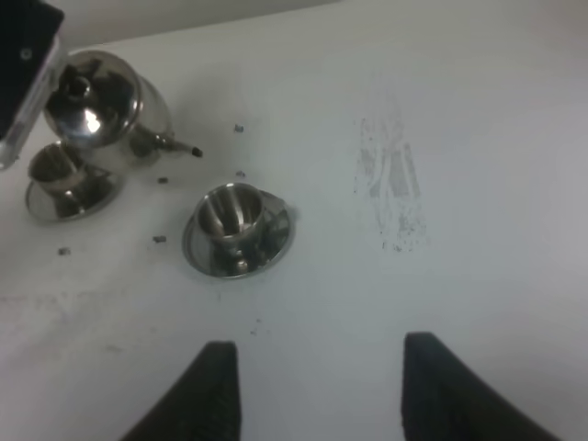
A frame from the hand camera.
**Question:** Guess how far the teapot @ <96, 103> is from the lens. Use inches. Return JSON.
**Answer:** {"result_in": 14.4}

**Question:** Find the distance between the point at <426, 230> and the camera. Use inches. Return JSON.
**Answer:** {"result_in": 17.6}

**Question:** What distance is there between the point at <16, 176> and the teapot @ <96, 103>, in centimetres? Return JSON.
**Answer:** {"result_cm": 26.1}

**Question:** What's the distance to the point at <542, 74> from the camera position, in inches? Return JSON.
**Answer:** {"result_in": 21.3}

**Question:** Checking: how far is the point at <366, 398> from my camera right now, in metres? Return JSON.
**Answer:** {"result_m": 0.369}

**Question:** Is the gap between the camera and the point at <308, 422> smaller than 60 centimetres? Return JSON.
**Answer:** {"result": true}

